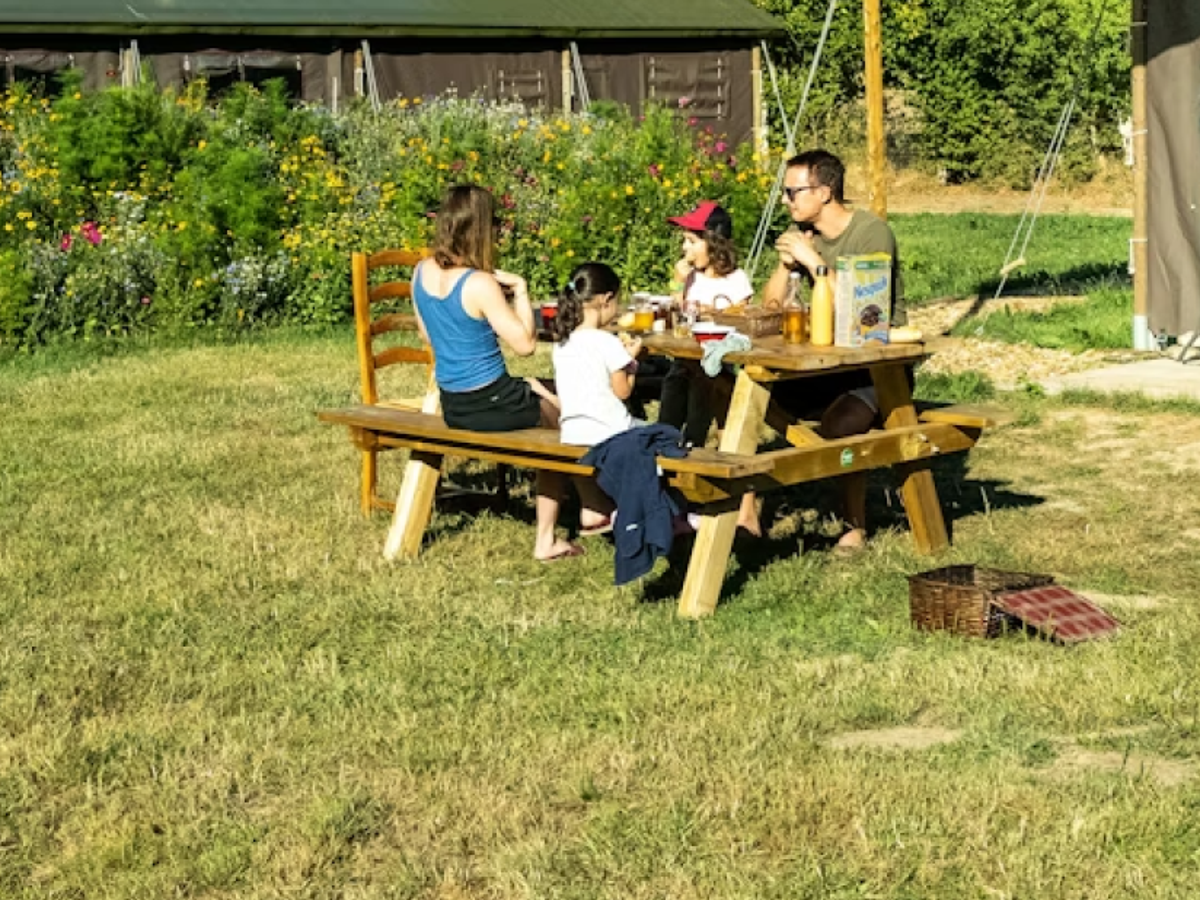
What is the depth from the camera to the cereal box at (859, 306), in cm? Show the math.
Edge pixels: (863, 256), (863, 346)
Physical size parallel to the image plane ≈ 29.7 cm
Size in pixels = 346 - 256 = 90 px
Focal length ≈ 2150 px
Distance from the camera = focal length × physical size / size in pixels = 2150 × 29.7 / 90 = 709.5 cm
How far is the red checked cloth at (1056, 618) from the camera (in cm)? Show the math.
Edge pixels: (994, 598), (1119, 626)
Physical size parallel to the image plane ≈ 35.9 cm
Size in pixels = √((1119 - 994)² + (626 - 598)²) = 128 px
Distance from the camera = focal length × physical size / size in pixels = 2150 × 35.9 / 128 = 603.0 cm
